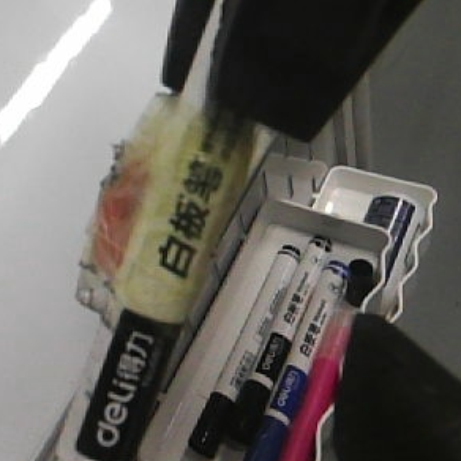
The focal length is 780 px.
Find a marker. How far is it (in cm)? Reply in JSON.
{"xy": [210, 427], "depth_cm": 43.4}
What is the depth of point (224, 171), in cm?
14.7
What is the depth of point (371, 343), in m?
0.103
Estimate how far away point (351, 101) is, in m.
0.640
